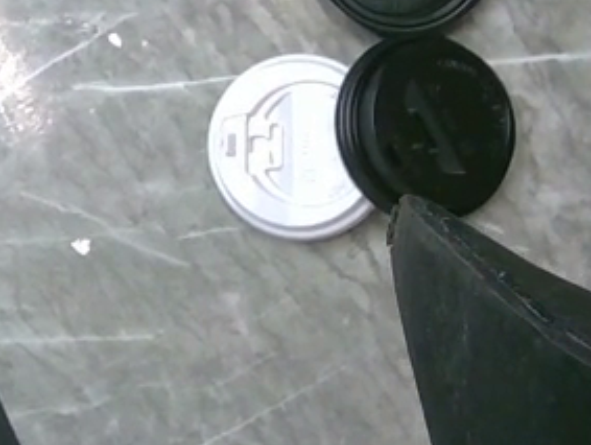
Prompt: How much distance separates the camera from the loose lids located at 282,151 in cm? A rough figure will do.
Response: Approx. 39 cm.

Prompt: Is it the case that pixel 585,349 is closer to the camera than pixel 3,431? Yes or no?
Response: Yes.

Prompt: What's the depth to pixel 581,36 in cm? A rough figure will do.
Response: Approx. 41 cm.

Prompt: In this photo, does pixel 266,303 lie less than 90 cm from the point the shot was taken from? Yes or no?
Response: Yes.

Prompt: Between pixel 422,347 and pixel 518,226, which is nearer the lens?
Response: Pixel 422,347.

